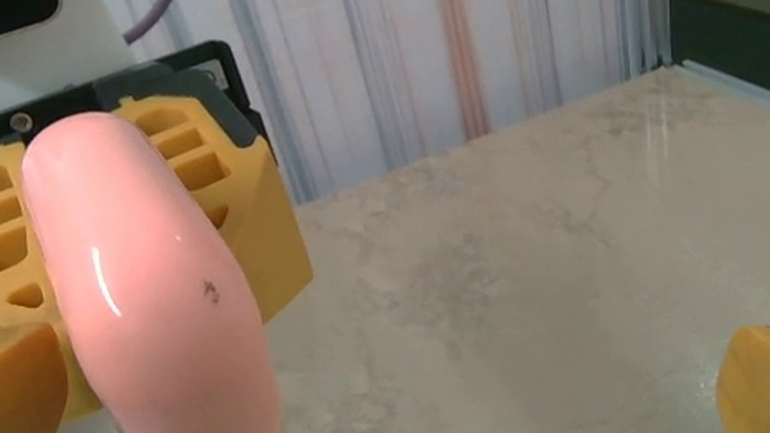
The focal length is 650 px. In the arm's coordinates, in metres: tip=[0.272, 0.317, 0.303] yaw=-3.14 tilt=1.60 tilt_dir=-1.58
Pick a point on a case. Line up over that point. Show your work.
Case: pixel (152, 310)
Going straight down, the gripper lands: below the image
Gap right in the image ≈ -0.026 m
Gap up in the image ≈ -0.007 m (measured parallel to the ground, though from here the point appears above the landing spot)
Image right, in the arm's axes = (cos(yaw), sin(yaw)) = (cos(-3.14), sin(-3.14)) = (-1.000, -0.002)
Image up, in the arm's axes = (-sin(yaw), cos(yaw)) = (0.002, -1.000)
Move = gap right × image right + gap up × image up = -0.026 × (-1.000, -0.002) + (-0.007) × (0.002, -1.000) = (0.026, 0.007) m
New position = tip + move = (0.272, 0.317) + (0.026, 0.007) = (0.298, 0.324) m
Distance to move = √(0.026² + 0.007²) = 0.027 m
Lined up before the move (within 0.02 m)? 0.027 ≥ 0.02, so no
